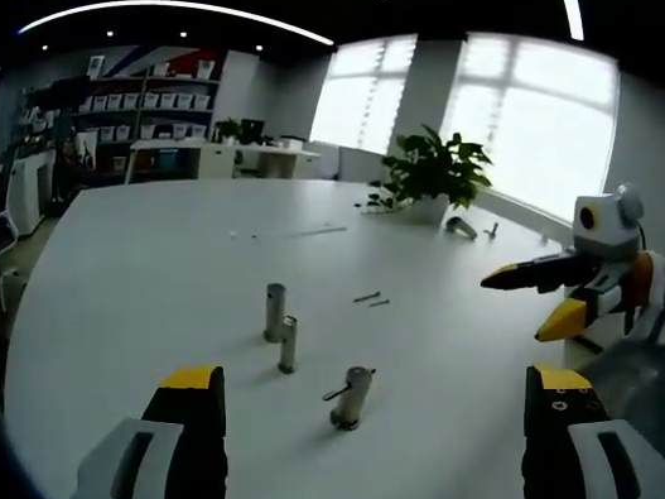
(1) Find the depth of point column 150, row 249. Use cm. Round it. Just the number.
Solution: 39
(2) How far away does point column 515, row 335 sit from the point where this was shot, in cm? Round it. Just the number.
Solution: 34
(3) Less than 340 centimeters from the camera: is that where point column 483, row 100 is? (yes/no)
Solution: yes
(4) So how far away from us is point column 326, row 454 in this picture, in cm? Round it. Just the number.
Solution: 16
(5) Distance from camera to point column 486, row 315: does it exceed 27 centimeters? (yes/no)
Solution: yes
